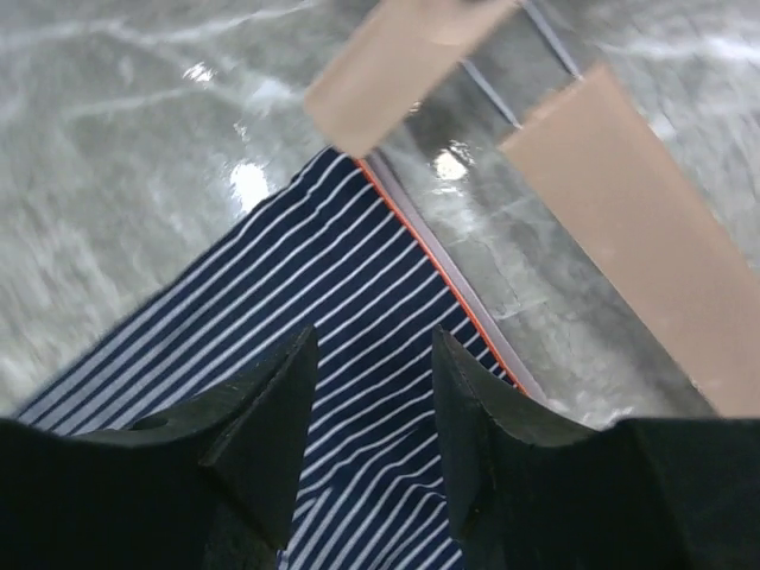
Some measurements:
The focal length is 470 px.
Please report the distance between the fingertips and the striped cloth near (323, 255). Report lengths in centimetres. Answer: approximately 4.4 centimetres
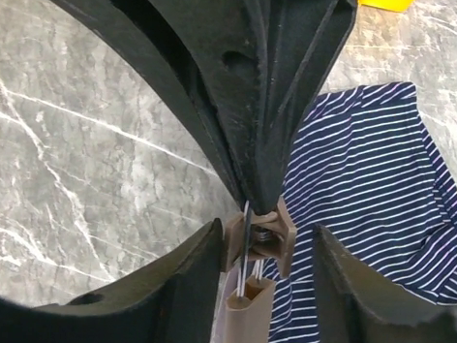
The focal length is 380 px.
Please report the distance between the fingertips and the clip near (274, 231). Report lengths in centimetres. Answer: approximately 0.3 centimetres
